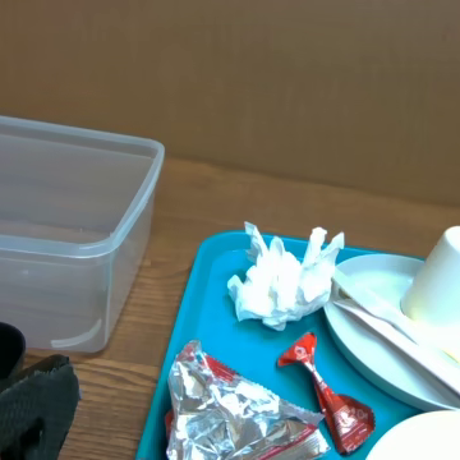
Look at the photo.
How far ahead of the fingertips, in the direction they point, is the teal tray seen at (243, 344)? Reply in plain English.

Around 7 in to go.

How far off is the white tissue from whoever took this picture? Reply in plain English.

About 13 in.

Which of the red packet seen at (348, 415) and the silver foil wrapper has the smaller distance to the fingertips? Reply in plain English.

The silver foil wrapper is closer.

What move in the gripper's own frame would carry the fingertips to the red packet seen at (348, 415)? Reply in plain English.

Shift 2 in right, 6 in down and 5 in forward.

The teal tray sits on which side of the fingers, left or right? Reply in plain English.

Left, no doubt.

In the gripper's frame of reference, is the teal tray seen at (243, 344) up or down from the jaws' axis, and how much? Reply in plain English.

For the arm to point straight at the teal tray seen at (243, 344), its up/down shift in the gripper's frame is 6 in down.

